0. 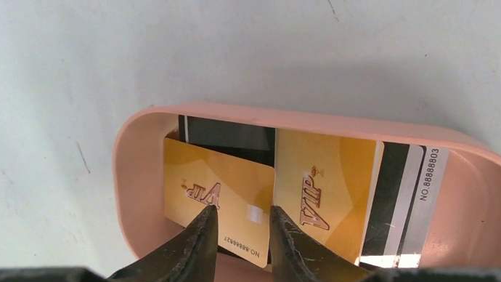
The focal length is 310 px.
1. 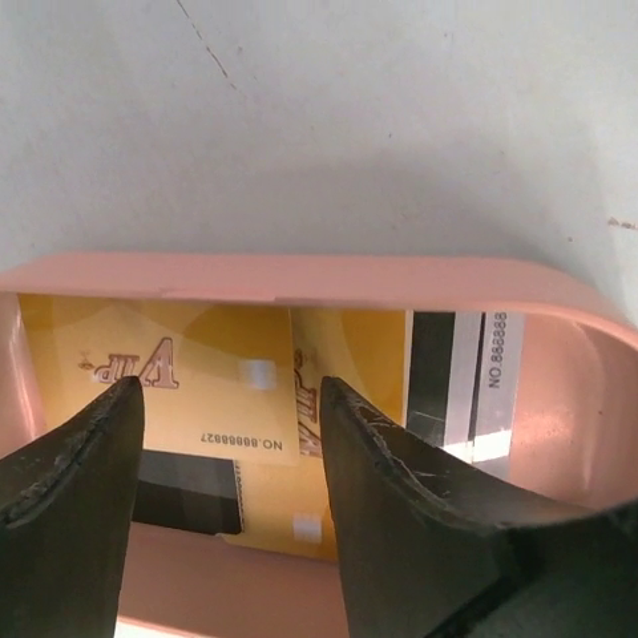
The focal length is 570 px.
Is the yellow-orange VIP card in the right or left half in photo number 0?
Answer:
Right
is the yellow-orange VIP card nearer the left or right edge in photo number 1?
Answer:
Left
